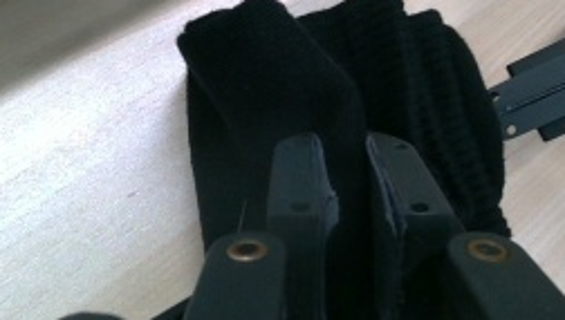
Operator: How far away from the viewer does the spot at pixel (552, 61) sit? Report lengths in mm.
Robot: 142
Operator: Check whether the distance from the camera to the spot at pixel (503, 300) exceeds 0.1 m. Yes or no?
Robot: no
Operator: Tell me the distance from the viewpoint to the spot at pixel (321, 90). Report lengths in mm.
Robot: 104
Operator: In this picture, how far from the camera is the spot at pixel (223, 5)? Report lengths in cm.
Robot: 15.3
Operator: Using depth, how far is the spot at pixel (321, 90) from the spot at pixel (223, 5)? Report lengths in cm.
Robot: 6.6
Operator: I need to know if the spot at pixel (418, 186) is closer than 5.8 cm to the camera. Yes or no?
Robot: no
